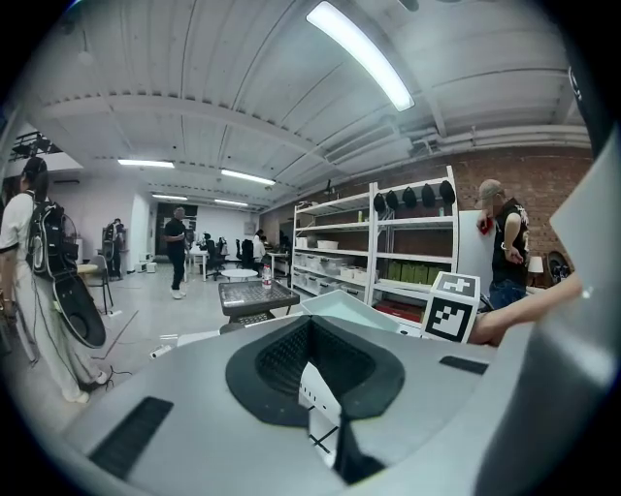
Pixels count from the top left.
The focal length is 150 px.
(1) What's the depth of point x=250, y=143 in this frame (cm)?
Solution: About 223.5 cm.
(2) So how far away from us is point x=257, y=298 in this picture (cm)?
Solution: About 108.5 cm.
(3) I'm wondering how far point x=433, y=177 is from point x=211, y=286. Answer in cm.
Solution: About 485.2 cm.
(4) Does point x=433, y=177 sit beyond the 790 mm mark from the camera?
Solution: Yes.
